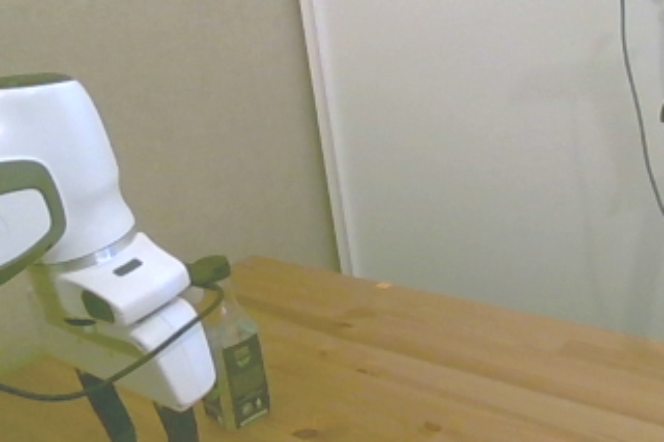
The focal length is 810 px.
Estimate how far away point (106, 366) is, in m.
0.648
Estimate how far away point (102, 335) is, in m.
0.637
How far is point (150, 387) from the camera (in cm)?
61.3
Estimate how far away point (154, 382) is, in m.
0.606
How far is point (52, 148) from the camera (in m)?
0.563
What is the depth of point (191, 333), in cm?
59.8
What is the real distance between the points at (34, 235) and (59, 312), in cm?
9.5
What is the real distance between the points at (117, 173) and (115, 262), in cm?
6.7
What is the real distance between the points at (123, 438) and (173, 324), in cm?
19.6
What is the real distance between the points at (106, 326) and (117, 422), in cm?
15.9
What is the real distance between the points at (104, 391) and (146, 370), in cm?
11.9
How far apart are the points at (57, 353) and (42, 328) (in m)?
0.025
